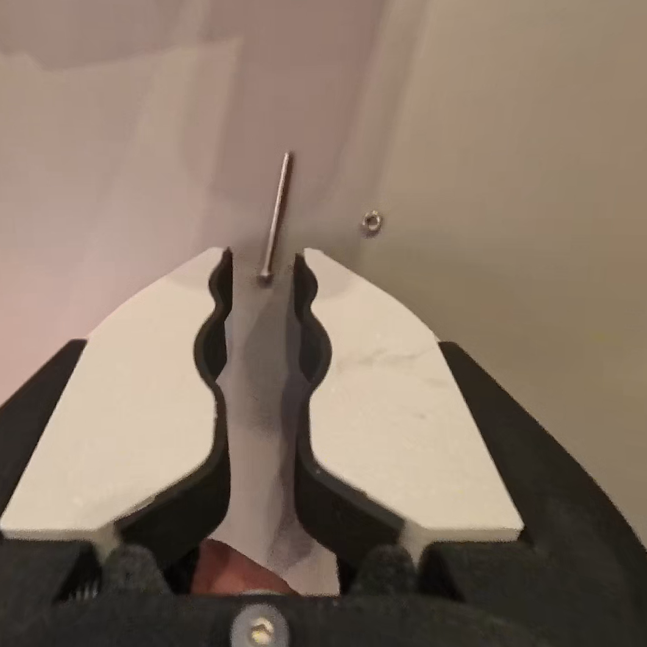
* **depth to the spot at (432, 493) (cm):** 7
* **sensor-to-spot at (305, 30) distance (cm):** 13
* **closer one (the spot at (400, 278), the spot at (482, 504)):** spot at (482, 504)
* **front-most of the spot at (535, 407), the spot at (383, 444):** spot at (383, 444)
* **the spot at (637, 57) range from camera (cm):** 14
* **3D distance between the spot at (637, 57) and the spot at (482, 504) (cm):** 13
